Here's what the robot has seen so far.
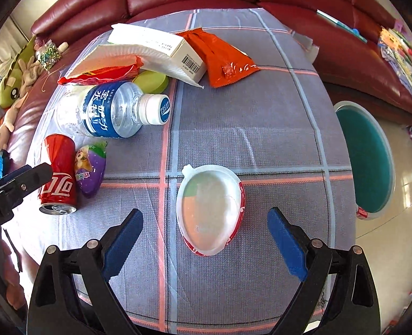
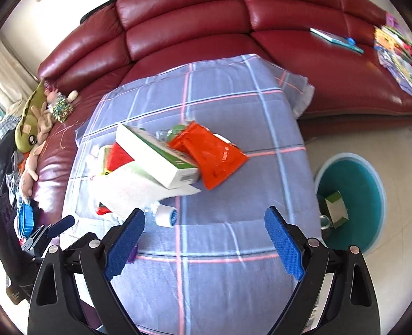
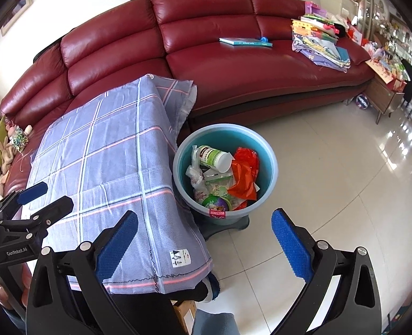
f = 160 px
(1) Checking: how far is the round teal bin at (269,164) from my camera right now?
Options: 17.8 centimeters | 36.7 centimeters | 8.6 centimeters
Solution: 36.7 centimeters
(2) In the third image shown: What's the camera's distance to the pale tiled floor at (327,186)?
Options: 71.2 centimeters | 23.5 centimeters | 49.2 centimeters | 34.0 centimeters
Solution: 71.2 centimeters
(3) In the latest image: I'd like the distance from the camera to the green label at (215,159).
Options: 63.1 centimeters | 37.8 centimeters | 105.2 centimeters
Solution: 37.8 centimeters
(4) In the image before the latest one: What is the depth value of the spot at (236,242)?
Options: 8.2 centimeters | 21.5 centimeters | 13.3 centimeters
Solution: 21.5 centimeters
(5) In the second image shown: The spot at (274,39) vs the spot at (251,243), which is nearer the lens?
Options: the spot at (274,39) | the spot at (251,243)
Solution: the spot at (251,243)
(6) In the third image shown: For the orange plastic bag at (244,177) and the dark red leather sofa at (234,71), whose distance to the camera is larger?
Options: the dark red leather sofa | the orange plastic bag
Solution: the dark red leather sofa
